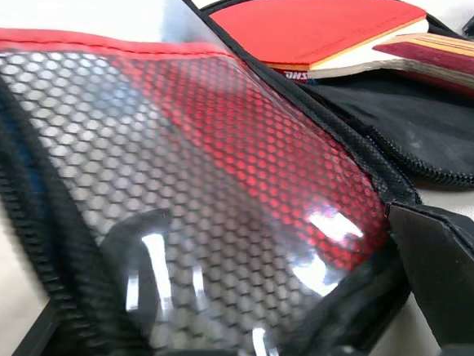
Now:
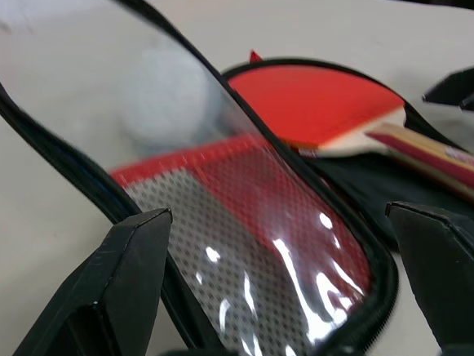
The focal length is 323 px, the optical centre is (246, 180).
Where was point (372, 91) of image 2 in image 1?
[383, 6]
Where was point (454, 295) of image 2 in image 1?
on the gripper
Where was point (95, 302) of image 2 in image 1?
on the gripper
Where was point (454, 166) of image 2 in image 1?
out of view
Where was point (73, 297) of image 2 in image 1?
on the gripper
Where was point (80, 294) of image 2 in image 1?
on the gripper
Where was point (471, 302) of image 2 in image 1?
on the gripper
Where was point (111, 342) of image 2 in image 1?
on the gripper
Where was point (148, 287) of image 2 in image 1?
on the gripper
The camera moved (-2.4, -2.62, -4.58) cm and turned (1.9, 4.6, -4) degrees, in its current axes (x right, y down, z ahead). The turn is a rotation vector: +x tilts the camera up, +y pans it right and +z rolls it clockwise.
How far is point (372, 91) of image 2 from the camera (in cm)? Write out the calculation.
Same point in image 1: (383, 6)
Lens distortion: small
With the camera's turn undone = (383, 6) rotated by (-1.9, -4.6, 4) degrees = (362, 33)
Shift in y = 33 - 91 = -58 px
Pixels from centre = 33 - 180 = -147 px
Depth = (focal length × move down - pixels from centre × move ahead) / shift = (323 × (-2.62) - (-147) × (-4.58)) / (-58) = (-846.26 - 673.26) / (-58) = -1519.52 / (-58) = 26.2 cm
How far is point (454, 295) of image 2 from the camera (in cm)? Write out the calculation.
Same point in image 1: it moves with the camera, so can't triangulate
Depth by eye ≈ 7.1 cm
